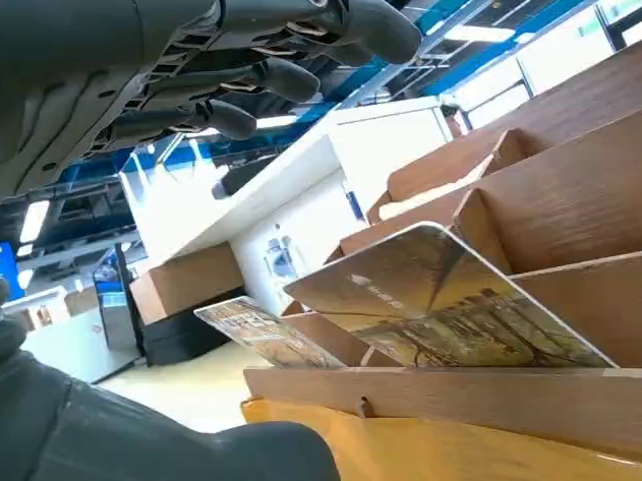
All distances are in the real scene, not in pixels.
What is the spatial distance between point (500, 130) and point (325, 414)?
0.16 meters

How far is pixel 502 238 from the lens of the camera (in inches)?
7.65

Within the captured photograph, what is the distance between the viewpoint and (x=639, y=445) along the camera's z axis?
3.13 inches

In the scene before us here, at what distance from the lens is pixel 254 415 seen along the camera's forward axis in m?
0.21

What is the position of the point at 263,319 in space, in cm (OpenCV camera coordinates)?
(-2.0, 2.7, 14.9)

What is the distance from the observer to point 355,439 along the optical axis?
15.3 centimetres

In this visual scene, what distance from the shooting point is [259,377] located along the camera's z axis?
8.08 inches

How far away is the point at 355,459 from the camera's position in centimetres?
15.7

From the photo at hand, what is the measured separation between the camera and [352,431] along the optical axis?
0.15m

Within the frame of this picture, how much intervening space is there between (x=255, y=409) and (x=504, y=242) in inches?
5.53

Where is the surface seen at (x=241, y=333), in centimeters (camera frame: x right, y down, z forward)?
(-3.2, 3.7, 17.5)

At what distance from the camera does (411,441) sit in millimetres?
130

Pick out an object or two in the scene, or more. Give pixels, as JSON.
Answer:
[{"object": "card", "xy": [443, 306]}]

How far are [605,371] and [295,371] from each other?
0.384 feet

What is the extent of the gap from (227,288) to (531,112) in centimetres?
93.2
